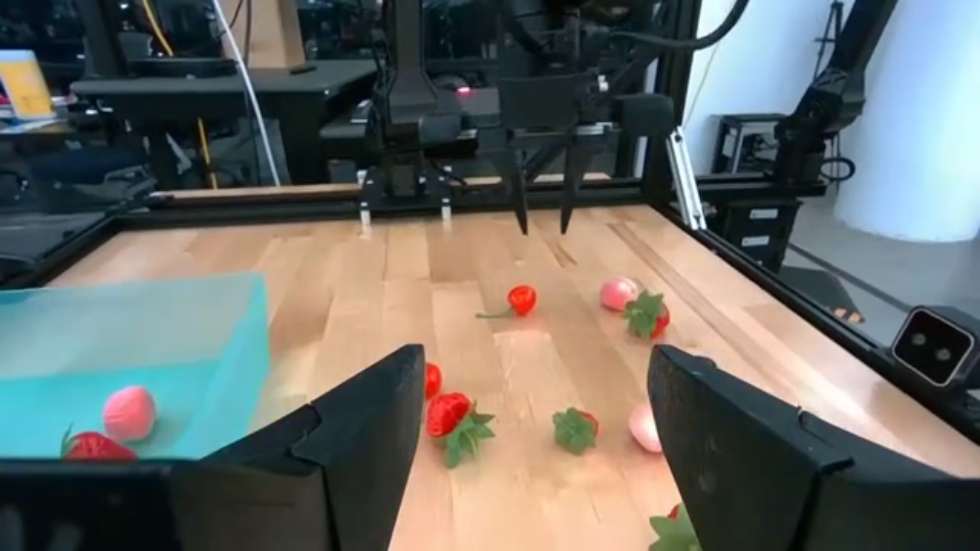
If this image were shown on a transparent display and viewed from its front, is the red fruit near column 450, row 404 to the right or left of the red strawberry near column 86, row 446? Right.
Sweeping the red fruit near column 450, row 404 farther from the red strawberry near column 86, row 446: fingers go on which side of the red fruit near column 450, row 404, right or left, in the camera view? Left.
